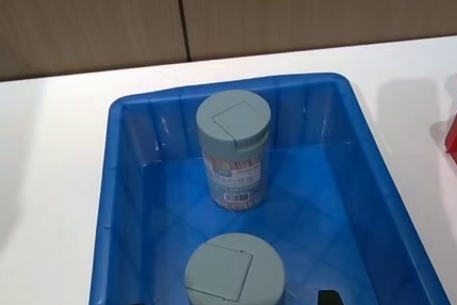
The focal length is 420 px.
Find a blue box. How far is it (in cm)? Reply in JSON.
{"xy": [332, 215], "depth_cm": 30.4}
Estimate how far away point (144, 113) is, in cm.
30.4
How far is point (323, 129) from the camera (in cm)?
33.3
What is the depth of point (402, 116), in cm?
37.2
